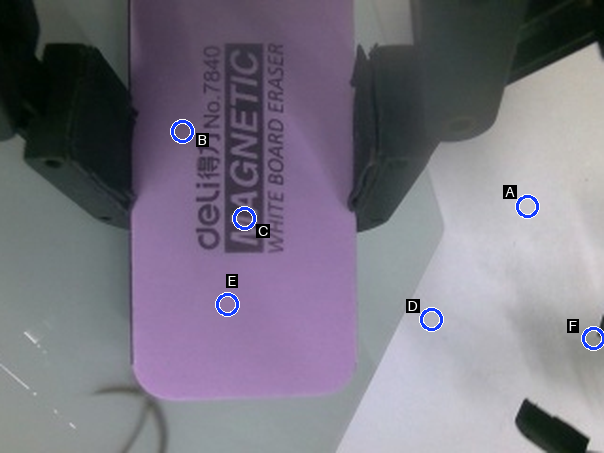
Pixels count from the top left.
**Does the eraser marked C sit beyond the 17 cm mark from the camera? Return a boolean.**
False

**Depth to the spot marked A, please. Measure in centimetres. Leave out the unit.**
25.3

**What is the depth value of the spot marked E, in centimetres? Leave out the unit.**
8.4

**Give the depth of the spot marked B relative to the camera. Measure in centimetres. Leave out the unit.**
8.2

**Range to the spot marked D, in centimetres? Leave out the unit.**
31.5

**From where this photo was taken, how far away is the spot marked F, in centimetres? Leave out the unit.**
29.8

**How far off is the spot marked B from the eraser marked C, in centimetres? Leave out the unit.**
2.2

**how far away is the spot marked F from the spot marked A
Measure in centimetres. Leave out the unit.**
12.3

